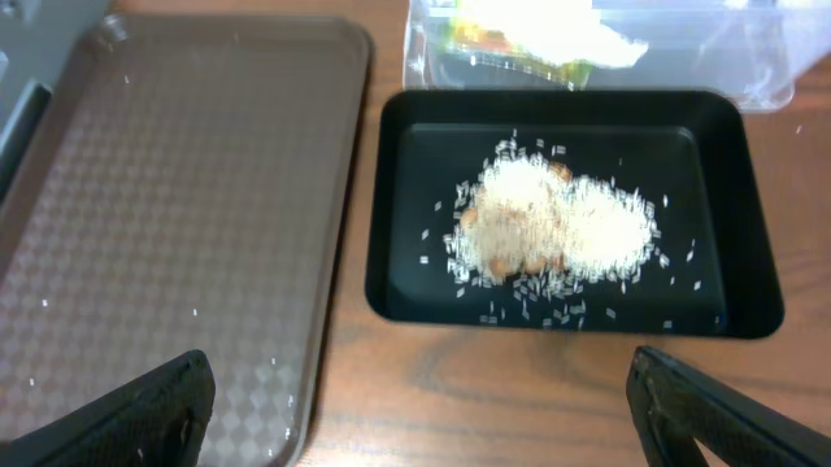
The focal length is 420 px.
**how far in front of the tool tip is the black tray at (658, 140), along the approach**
Close to 27.6 centimeters.

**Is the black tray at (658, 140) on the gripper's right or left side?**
I'd say right.

